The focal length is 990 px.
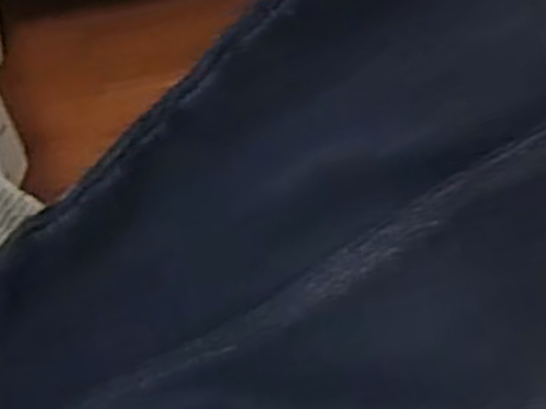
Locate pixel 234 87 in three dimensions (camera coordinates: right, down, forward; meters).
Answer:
(-0.017, -0.050, 0.431)

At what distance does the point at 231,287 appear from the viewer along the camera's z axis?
428 millimetres

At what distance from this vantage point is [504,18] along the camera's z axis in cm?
37.2

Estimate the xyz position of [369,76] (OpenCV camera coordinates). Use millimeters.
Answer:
(37, -50, 402)

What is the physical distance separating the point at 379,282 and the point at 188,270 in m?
0.08

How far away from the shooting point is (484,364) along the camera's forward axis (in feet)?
1.33

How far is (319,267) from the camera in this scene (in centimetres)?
42.2

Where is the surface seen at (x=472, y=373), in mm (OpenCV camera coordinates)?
(78, 67, 407)

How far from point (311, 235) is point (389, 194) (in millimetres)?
37

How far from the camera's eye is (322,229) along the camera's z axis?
42.1cm

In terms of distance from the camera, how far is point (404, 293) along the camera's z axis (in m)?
0.41

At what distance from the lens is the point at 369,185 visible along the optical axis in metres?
0.41

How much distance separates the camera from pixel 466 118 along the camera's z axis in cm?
39.3

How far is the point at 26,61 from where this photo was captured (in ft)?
5.51

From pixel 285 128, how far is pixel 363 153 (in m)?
0.03
